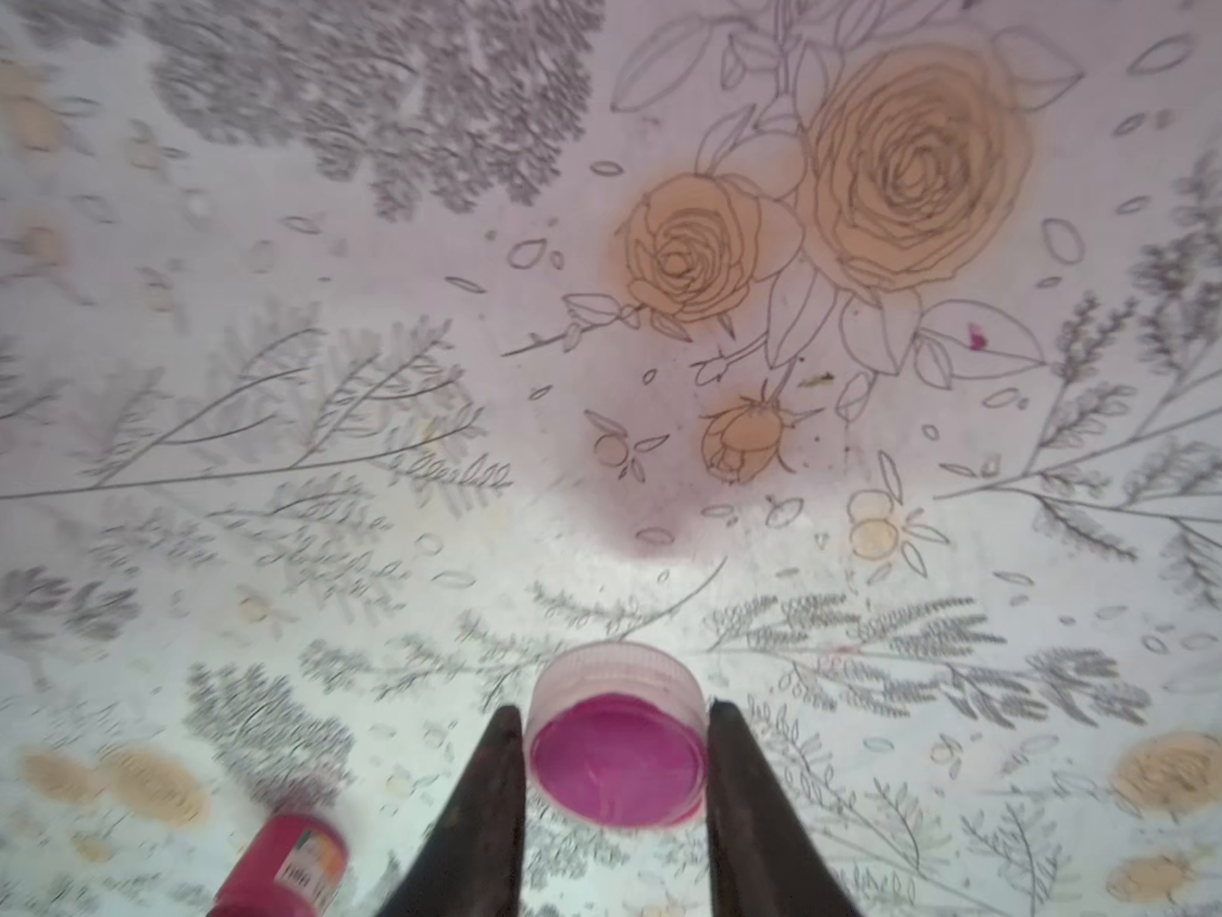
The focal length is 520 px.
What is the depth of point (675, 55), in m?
0.088
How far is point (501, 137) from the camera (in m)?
0.092
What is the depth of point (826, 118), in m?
0.092
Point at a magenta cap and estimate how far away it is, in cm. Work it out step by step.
Location: (614, 736)
Edges: (525, 733), (704, 736)
Size in pixels = √((704 − 525)² + (736 − 733)²) = 179 px
True size ≈ 2.9 cm
Distance from the camera = focal length × true size / size in pixels = 520 × 2.9 / 179 = 8.4 cm
